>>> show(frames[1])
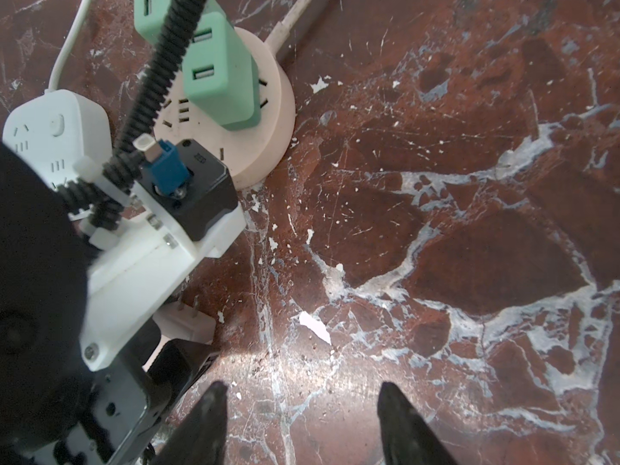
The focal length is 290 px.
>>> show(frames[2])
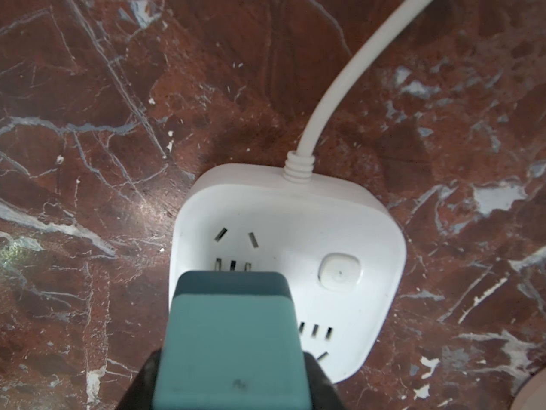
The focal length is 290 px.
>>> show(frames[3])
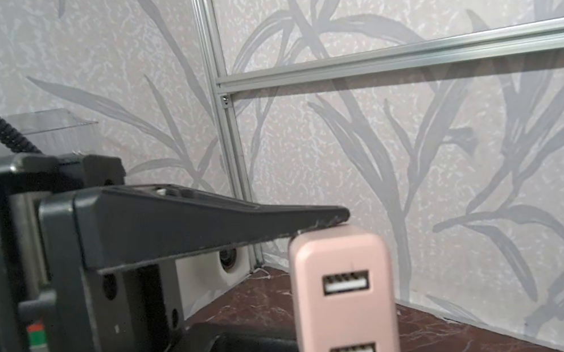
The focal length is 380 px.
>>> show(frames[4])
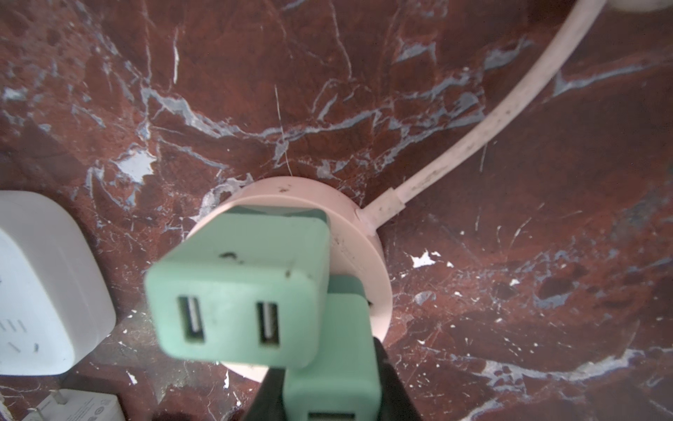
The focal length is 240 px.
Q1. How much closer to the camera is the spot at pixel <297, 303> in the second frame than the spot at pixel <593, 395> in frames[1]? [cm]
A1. 3

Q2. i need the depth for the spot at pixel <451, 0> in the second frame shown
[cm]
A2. 12

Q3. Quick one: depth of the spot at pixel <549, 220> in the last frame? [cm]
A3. 12

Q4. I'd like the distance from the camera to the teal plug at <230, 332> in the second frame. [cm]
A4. 8

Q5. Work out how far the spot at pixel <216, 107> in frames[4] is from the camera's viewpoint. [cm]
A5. 11

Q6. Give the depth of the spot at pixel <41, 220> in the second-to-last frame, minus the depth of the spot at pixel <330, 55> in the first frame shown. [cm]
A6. -10

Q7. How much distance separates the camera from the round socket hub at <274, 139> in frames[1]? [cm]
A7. 19

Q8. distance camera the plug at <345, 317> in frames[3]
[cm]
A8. 10

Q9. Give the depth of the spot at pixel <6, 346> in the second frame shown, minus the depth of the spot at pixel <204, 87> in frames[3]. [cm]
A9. -67

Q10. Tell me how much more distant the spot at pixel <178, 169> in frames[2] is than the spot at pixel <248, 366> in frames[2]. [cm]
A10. 6

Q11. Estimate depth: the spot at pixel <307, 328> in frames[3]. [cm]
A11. 10

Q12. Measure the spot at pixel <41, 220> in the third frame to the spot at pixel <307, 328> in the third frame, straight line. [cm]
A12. 7

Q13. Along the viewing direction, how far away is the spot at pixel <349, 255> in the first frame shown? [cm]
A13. 20

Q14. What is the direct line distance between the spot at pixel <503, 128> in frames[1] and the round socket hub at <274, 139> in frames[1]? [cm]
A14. 14

